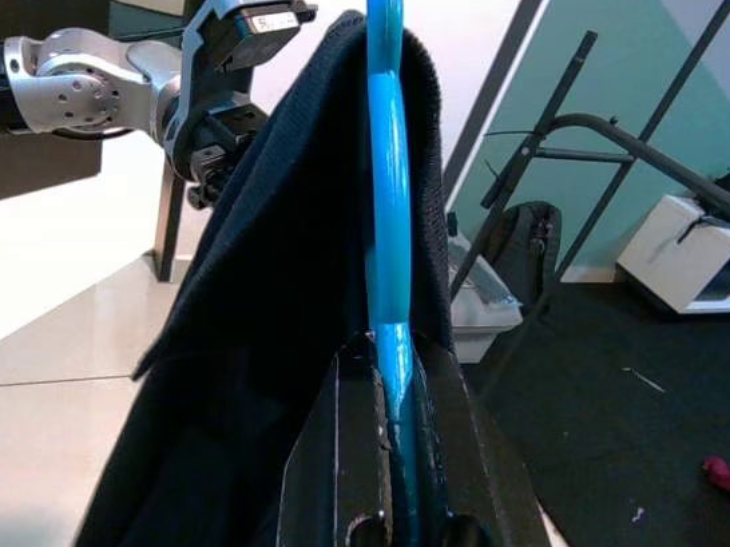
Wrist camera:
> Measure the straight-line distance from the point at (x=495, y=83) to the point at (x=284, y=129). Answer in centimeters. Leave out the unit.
111.1
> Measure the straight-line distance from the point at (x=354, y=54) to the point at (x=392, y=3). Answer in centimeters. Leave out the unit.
1.4
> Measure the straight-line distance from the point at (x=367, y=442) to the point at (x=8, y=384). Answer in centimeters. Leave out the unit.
112.7
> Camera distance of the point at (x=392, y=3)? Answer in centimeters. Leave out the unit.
8.7
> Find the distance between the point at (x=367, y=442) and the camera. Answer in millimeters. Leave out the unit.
71
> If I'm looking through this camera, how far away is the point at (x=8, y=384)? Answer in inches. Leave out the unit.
38.2
